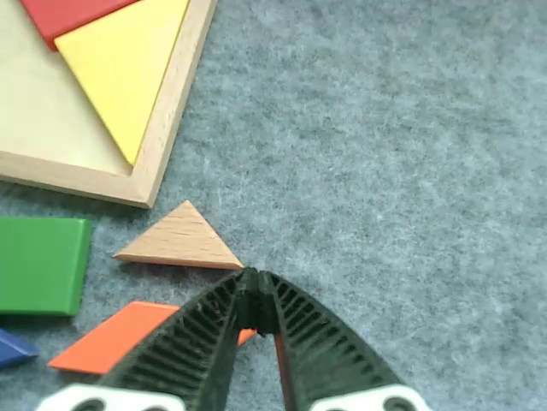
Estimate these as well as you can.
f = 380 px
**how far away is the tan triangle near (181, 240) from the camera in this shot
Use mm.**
Estimated at 141mm.

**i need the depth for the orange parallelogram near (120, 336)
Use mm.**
The orange parallelogram near (120, 336) sits about 129mm away.

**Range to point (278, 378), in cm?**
About 13.8cm.

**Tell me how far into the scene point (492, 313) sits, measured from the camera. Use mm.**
Maybe 147mm.

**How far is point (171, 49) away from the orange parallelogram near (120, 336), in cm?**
About 11.7cm, straight-line.

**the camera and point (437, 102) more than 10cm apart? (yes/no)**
yes

